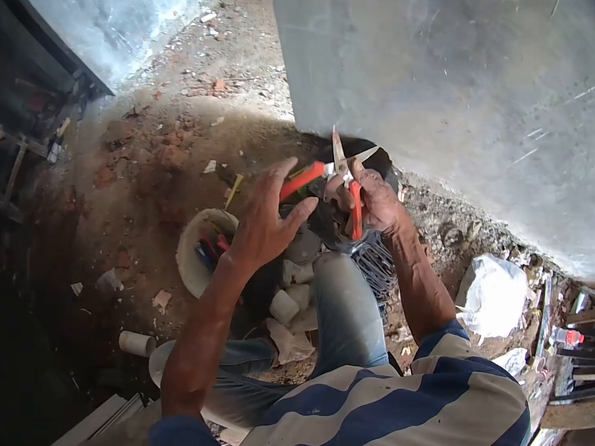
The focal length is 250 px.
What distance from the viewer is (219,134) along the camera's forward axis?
0.966 metres

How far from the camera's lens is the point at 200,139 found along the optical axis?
0.966 meters

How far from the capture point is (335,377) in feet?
1.207

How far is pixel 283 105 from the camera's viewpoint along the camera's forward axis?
99.5 cm

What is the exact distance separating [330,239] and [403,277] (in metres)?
0.214

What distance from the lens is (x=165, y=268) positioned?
832 millimetres

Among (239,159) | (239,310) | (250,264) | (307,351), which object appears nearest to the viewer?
(250,264)

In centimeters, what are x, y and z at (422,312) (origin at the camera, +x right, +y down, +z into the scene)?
(20.8, 14.9, 35.2)

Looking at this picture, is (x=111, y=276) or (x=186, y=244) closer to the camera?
(x=186, y=244)

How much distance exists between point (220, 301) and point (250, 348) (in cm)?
36.5

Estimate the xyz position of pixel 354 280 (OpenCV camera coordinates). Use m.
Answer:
(0.134, 0.135, 0.562)

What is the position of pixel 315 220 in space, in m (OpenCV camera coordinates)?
(0.040, -0.005, 0.560)

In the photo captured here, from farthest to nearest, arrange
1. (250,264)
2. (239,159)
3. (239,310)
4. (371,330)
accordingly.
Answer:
(239,159) > (239,310) > (371,330) > (250,264)

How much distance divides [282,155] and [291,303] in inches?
19.91

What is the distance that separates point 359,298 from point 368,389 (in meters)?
0.276

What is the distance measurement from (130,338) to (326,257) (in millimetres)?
793

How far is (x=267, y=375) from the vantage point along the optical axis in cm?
73.8

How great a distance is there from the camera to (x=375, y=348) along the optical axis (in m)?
0.496

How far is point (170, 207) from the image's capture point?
871 millimetres

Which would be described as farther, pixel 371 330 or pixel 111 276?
pixel 111 276

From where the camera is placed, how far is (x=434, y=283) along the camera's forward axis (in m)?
0.346

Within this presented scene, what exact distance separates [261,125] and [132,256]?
2.554 ft

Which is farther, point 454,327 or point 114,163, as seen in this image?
point 114,163
